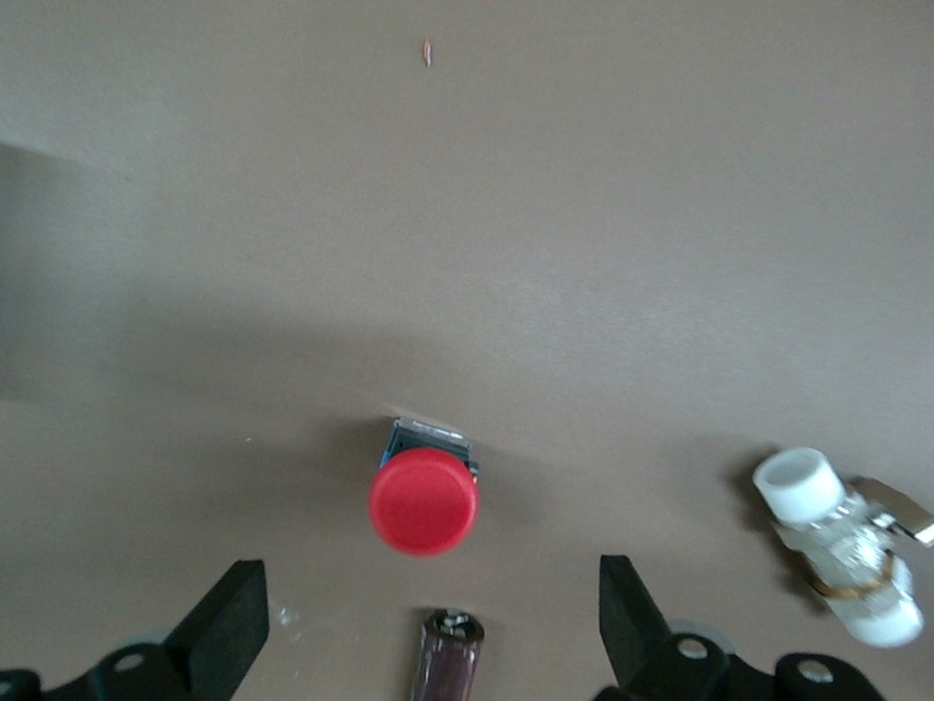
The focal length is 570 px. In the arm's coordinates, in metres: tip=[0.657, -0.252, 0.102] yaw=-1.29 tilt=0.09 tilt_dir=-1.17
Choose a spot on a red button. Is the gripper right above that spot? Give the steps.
Red button: at (423, 492)
Where the gripper would land: (433, 529)
Gap right in the picture: about -0.003 m
Gap up in the picture: about 0.012 m
Picture right, in the arm's axes = (cos(yaw), sin(yaw)) = (cos(-1.29), sin(-1.29)) = (0.277, -0.961)
Picture up, in the arm's axes = (-sin(yaw), cos(yaw)) = (0.961, 0.277)
Move = gap right * picture right + gap up * picture up = -0.003 * (0.277, -0.961) + 0.012 * (0.961, 0.277) = (0.011, 0.006) m
New position = tip + move = (0.657, -0.252) + (0.011, 0.006) = (0.668, -0.246) m
Length of the move = sqrt(0.011^2 + 0.006^2) = 0.013 m
Lined up (within 0.02 m)? 0.013 < 0.02, so yes
